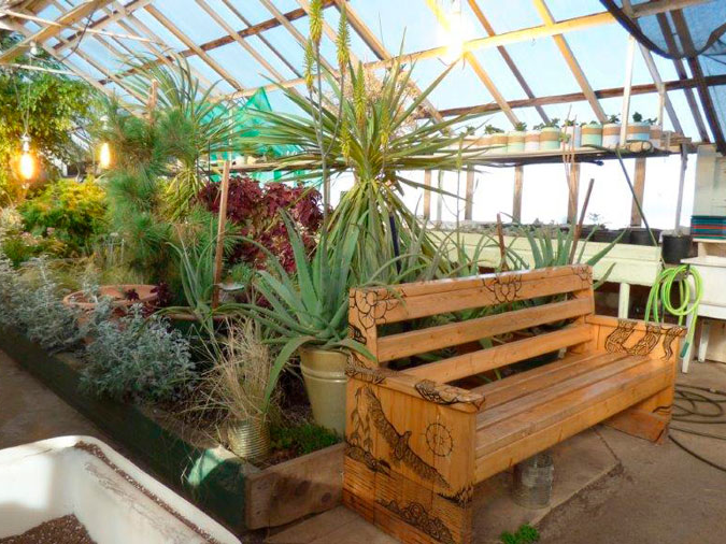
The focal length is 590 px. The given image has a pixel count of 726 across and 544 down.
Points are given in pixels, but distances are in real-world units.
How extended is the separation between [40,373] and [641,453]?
328 centimetres

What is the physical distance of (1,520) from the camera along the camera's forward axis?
643mm

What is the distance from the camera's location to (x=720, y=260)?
432 centimetres

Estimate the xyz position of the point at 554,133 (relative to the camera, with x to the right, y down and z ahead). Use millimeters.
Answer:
(1657, -1195, 5048)

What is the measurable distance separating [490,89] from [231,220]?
4434 millimetres

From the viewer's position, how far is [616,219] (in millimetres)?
6093

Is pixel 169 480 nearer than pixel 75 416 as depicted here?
Yes

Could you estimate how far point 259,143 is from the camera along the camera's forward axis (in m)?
2.92

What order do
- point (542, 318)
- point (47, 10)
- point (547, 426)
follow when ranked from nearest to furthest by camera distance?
point (547, 426) → point (542, 318) → point (47, 10)

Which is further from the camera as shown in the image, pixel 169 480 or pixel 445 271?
pixel 445 271

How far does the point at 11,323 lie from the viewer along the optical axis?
3759 millimetres

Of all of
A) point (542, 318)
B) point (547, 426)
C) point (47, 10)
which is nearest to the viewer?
point (547, 426)

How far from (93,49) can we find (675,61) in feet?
36.1

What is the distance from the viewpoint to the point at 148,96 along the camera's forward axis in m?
3.87

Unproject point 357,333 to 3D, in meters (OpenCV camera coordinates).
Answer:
(-0.02, 0.21, 2.03)

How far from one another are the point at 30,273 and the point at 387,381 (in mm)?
3210

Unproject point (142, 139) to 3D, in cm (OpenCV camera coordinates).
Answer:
(-136, -82, 366)

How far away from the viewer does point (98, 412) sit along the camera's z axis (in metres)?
2.71

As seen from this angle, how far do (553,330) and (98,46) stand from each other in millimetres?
11595

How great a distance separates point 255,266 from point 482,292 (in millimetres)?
1476

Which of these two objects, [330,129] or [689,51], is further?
[689,51]

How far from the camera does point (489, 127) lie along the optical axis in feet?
18.4

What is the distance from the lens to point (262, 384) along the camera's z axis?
2.13m
